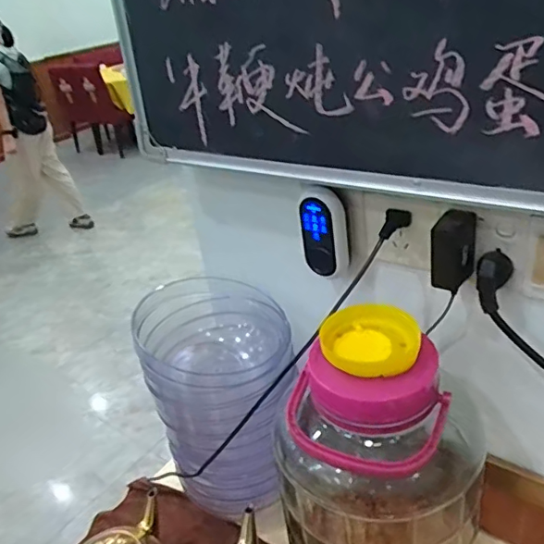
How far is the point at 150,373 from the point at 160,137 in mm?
295

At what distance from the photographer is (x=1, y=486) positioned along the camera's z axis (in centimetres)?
179.8

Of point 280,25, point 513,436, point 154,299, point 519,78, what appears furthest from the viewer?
point 154,299

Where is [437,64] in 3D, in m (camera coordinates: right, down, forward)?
(0.132, -0.166, 0.425)

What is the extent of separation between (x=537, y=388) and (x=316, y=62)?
0.441m

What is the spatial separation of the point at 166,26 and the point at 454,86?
0.327m

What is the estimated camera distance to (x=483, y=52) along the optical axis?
0.401 metres

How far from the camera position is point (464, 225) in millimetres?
502

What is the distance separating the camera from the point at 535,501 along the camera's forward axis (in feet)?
2.156

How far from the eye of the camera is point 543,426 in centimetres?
62.1

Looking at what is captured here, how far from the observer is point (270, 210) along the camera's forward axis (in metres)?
0.831

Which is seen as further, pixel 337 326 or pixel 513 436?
pixel 513 436

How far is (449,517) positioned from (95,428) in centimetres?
168.9

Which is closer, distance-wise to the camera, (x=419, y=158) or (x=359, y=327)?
(x=419, y=158)

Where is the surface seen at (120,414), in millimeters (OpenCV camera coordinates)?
(-549, 519, 1930)

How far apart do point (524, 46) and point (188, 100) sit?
1.165ft

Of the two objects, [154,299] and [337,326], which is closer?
[337,326]

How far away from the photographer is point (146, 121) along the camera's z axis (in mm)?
668

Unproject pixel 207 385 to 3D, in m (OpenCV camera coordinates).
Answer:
(-0.078, 0.137, 0.642)

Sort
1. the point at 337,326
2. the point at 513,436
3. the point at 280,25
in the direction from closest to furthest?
the point at 280,25
the point at 337,326
the point at 513,436

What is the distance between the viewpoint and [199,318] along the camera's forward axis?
30.18 inches

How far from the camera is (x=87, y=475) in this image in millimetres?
1855

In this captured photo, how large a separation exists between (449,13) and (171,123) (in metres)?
0.353
